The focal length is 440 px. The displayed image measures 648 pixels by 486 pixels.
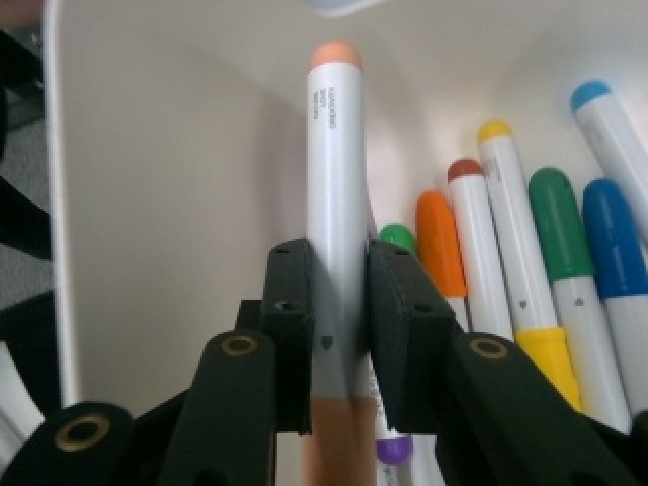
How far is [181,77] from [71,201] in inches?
2.33

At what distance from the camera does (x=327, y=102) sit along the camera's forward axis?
0.351 ft

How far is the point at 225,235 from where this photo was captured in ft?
0.45

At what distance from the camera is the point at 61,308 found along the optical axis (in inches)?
2.73

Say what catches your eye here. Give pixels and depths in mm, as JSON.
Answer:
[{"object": "peach marker", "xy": [335, 173], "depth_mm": 98}]

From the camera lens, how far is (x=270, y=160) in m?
0.17

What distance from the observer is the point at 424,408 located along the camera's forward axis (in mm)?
77

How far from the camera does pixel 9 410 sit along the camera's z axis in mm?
303

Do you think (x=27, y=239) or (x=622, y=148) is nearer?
(x=622, y=148)

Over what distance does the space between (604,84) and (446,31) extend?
0.08 m

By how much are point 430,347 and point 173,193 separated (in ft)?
0.24

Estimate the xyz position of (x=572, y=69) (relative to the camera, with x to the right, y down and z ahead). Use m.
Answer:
(0.100, -0.070, 0.184)

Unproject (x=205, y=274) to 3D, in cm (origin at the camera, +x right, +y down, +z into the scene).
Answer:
(-3.2, 0.9, 11.7)

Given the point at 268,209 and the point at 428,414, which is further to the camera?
the point at 268,209

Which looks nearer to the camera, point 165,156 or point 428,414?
point 428,414

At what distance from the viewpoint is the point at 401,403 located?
3.00 inches

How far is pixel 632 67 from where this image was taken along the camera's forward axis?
0.589ft

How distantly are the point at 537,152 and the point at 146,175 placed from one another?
0.17 metres
